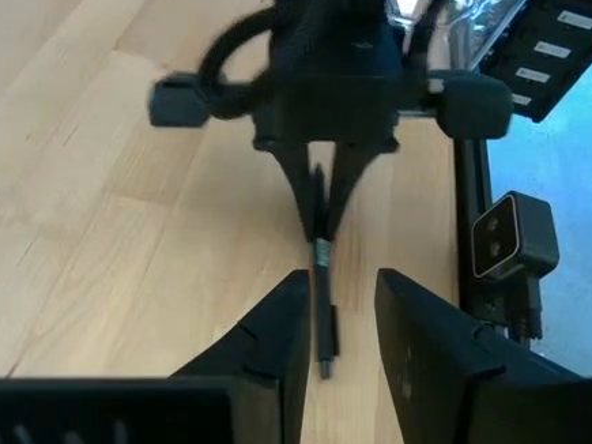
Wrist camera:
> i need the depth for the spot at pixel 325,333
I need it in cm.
24.9cm
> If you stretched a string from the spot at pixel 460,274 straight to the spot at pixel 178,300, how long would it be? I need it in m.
0.182m
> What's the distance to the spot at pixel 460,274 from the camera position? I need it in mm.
294mm
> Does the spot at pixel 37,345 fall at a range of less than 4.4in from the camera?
nope
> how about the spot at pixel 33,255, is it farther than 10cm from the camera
yep
